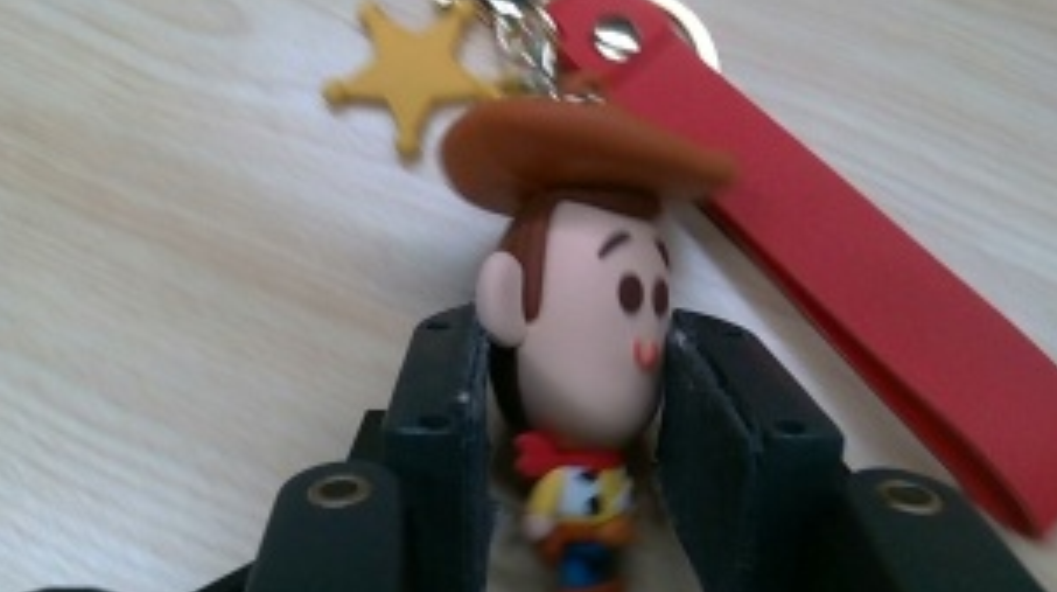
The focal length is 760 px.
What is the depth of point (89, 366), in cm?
11.8
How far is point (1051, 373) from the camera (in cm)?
10.9
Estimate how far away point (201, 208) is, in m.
0.125
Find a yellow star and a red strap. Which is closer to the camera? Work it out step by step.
Yellow star: pixel (414, 78), depth ≈ 12.9 cm
Red strap: pixel (1006, 422), depth ≈ 10.7 cm
Depths: 10.7 < 12.9
Answer: red strap
